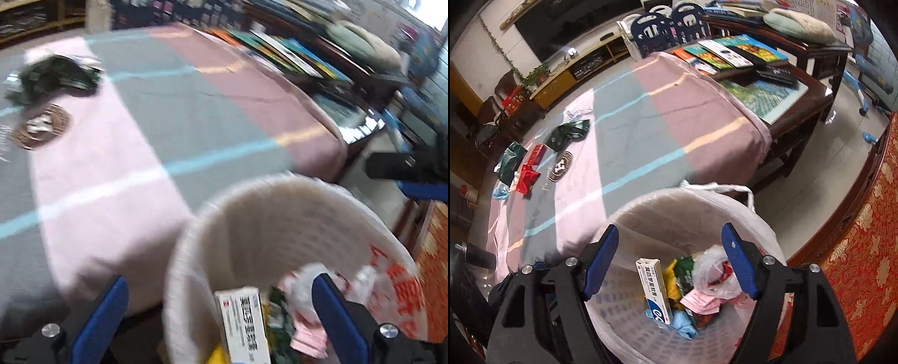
Q1. Find the depth of the white plastic-lined bin at pixel (315, 198).
(A) 0.422 m (B) 0.613 m (C) 0.290 m
A1. C

Q2. Tell me the distance between the white-and-blue cardboard ointment box at pixel (246, 350) and the white plastic-lined bin at pixel (315, 198).
(A) 0.920 m (B) 0.315 m (C) 0.538 m (D) 0.184 m
A2. D

Q3. What's the depth of the white-and-blue cardboard ointment box at pixel (246, 350) in this frame?
(A) 0.138 m (B) 0.083 m (C) 0.228 m (D) 0.377 m
A3. C

Q4. whats closer to the camera the point at (64, 230) or the point at (257, 167)
(A) the point at (257, 167) (B) the point at (64, 230)
A4. B

